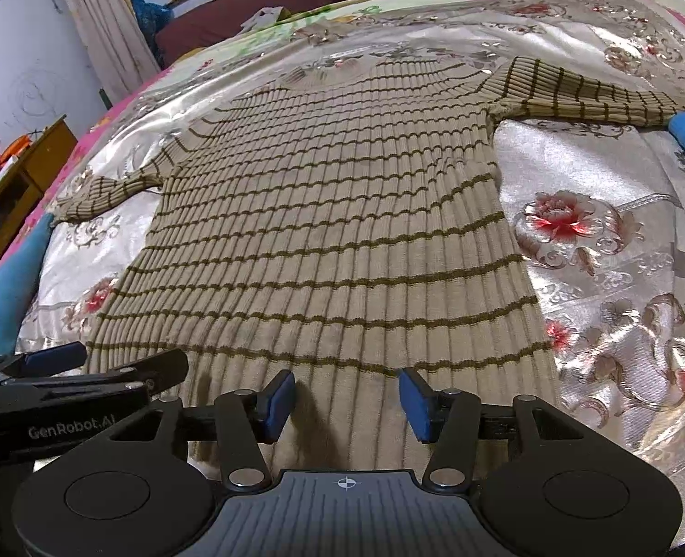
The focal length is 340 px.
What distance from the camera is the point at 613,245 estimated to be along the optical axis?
0.520 feet

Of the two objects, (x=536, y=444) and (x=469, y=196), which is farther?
(x=469, y=196)

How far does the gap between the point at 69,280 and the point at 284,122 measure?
31.4cm

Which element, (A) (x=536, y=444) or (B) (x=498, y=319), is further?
(B) (x=498, y=319)

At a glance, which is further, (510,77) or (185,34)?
(185,34)

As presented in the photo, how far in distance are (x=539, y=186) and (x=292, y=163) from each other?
201 millimetres

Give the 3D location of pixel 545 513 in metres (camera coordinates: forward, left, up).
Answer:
(0.040, -0.035, -0.040)

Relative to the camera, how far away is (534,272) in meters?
0.168

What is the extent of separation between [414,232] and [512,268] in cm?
6.0

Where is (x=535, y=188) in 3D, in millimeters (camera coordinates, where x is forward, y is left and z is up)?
(203, -132, 63)

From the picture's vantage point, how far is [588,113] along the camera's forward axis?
0.218 m

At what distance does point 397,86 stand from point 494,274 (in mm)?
265

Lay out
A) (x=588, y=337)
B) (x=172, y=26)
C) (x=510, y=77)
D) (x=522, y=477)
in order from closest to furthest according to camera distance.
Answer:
(x=522, y=477) < (x=588, y=337) < (x=510, y=77) < (x=172, y=26)

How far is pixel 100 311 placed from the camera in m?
0.244

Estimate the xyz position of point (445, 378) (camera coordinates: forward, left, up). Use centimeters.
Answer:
(14.2, -4.5, -4.4)

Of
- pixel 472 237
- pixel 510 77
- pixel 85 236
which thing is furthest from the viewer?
pixel 85 236

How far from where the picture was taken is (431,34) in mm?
469

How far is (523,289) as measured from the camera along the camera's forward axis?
0.152 m

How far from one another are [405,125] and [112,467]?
29.9 cm

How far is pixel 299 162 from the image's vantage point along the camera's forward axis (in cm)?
28.3

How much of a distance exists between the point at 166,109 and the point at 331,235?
0.557 m

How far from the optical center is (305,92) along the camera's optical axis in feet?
1.299

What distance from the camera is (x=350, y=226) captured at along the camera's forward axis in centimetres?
21.6
